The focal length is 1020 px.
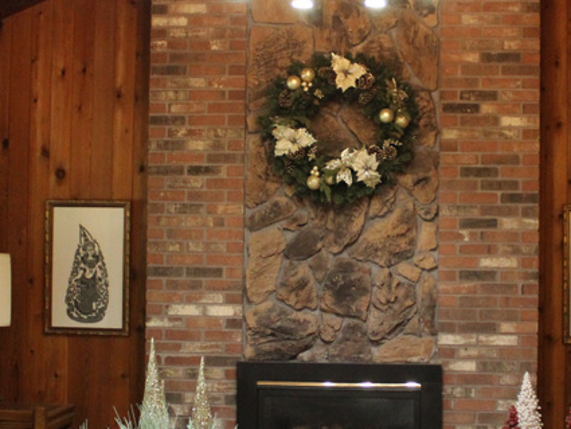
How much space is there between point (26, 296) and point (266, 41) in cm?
221

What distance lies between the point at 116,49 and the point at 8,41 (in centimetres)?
70

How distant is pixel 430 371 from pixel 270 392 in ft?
2.97

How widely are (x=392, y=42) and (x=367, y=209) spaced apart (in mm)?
969

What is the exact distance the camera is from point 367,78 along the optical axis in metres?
5.73

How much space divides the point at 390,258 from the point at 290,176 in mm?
731

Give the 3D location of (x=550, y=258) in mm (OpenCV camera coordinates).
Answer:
(1588, 266, 6055)

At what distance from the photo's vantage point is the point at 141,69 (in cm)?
643

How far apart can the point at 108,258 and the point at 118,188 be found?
44 cm

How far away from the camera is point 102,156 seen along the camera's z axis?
6453mm

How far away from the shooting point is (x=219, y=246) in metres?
5.91

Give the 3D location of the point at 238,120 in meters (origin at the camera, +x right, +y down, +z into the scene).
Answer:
(-0.27, -0.54, 5.94)

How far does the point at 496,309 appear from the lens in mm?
5724

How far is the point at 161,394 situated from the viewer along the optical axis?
5832mm

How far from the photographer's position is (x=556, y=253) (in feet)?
19.9

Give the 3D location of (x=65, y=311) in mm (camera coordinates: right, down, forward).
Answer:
(-1356, 599, 6392)

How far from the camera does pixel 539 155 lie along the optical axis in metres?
5.89

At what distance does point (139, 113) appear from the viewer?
6.43m
